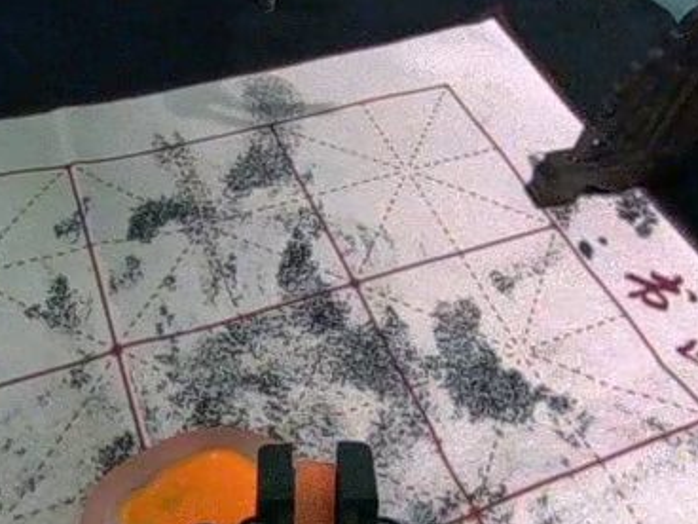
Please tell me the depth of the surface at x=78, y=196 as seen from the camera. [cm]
31.7 cm
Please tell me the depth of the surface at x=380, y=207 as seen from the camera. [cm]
33.5 cm
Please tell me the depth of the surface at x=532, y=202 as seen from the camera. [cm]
34.6 cm
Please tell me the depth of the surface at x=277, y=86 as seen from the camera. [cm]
37.6 cm
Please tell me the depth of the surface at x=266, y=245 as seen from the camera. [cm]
31.5 cm
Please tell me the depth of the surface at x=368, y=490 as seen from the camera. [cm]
14.8 cm
